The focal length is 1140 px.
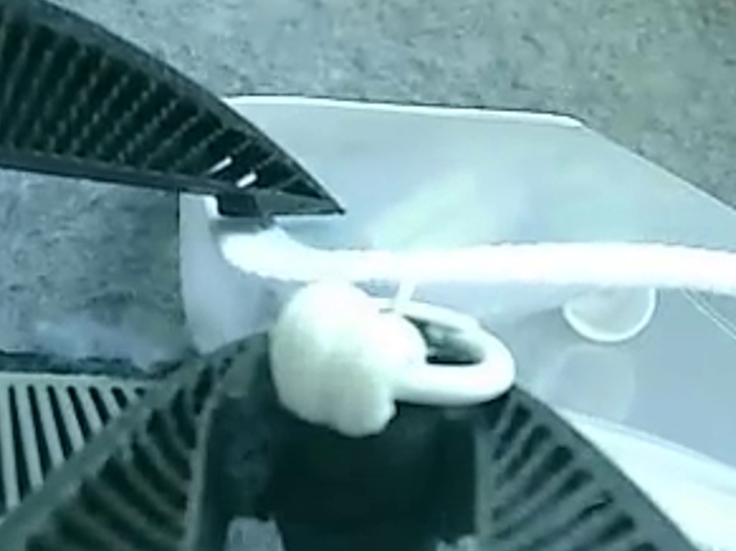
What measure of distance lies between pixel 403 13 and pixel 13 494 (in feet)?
0.88

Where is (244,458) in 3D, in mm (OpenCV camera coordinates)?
(-12, 17, 111)

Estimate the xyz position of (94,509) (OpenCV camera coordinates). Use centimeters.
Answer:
(-2.2, 1.9, 9.7)

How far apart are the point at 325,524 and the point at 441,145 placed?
0.787 ft

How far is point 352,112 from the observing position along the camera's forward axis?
1.146ft

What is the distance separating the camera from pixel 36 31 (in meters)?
0.14

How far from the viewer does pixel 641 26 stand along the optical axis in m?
0.40

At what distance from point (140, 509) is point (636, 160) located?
30.1 centimetres

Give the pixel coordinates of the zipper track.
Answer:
[691,284]

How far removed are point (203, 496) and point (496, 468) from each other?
27 mm

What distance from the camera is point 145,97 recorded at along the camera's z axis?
15.1cm

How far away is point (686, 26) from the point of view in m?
0.41

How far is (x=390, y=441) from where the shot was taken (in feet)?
0.38

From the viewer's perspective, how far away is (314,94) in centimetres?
35.5

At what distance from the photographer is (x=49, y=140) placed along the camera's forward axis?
14.3 centimetres

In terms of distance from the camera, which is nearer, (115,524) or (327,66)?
(115,524)
